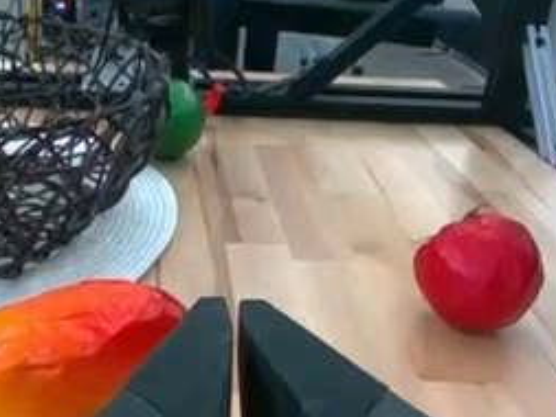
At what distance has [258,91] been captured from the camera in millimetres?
721

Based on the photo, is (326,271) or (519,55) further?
(519,55)

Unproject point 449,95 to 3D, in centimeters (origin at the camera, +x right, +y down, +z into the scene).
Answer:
(17.8, -12.0, 78.9)

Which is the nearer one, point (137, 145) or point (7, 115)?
point (137, 145)

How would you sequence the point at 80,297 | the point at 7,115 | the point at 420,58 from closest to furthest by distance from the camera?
the point at 80,297
the point at 7,115
the point at 420,58

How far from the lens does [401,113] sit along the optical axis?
756mm

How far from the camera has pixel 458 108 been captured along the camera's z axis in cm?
77.2

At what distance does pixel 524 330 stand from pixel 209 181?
0.833 feet

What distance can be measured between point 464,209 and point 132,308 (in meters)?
0.348

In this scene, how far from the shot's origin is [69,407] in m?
0.293

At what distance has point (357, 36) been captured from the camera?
0.747 meters

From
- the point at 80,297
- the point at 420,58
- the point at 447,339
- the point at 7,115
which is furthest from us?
the point at 420,58

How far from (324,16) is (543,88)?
44.3cm

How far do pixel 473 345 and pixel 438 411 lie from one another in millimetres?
64

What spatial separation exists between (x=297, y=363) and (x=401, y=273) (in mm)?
412

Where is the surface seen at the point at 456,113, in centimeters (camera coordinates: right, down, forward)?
(18.1, -10.0, 77.4)

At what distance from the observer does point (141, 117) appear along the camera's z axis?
0.426 metres

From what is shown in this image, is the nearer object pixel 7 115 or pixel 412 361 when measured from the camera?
pixel 412 361

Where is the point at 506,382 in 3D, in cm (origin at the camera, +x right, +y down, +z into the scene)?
(12.2, 9.5, 40.9)

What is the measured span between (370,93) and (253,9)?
411 mm

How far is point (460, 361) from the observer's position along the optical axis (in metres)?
0.417

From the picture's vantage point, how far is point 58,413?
29.1cm

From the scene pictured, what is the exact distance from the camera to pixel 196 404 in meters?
0.071
